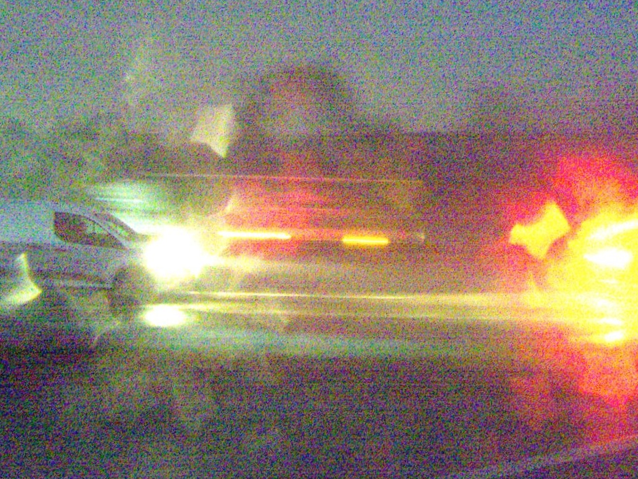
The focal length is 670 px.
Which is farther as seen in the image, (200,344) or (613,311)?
(613,311)

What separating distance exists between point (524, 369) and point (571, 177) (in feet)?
181

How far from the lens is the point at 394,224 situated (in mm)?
36356

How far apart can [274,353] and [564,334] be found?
3958mm

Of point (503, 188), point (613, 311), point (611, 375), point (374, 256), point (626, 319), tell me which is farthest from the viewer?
point (503, 188)

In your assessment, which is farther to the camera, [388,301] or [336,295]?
[336,295]

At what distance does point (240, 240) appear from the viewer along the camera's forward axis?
79.3ft

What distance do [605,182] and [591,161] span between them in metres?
6.90

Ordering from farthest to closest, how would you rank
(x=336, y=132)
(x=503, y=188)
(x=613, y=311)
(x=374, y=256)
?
(x=336, y=132)
(x=503, y=188)
(x=374, y=256)
(x=613, y=311)

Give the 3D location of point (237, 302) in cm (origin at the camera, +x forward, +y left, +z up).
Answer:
(1179, 141, -105)

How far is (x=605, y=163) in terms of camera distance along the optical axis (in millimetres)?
61813

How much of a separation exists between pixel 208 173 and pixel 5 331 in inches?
1161

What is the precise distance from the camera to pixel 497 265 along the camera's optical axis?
24332mm

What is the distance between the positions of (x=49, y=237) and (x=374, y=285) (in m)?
7.70

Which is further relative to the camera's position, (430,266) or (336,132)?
(336,132)

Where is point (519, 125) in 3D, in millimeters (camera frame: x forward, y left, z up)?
(64136, -19522, 10649)

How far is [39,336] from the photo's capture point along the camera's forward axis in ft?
23.6

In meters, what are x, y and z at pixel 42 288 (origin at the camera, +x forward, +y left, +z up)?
(12.46, 5.05, -0.85)

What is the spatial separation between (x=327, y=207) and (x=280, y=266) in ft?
41.1

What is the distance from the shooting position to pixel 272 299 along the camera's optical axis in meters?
12.7

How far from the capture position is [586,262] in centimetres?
1725

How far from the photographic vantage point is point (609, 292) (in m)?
16.9

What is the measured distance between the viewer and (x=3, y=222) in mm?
12470
